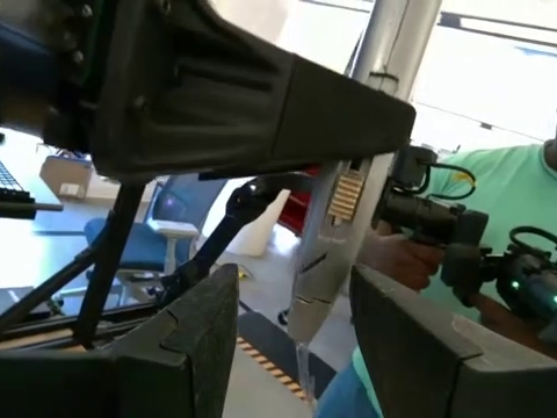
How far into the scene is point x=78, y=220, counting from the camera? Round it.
roughly 2.88 m
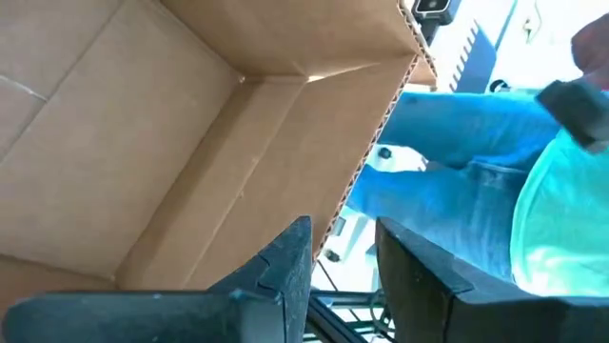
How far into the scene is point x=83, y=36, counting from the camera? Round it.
roughly 0.20 m
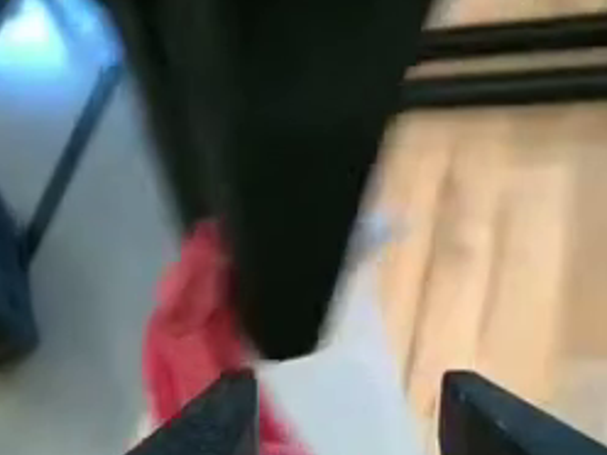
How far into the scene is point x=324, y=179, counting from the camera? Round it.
roughly 0.12 m
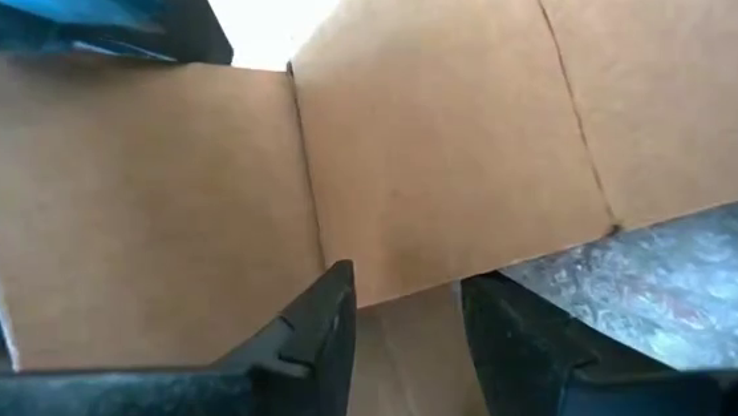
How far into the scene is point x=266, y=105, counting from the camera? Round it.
roughly 0.15 m
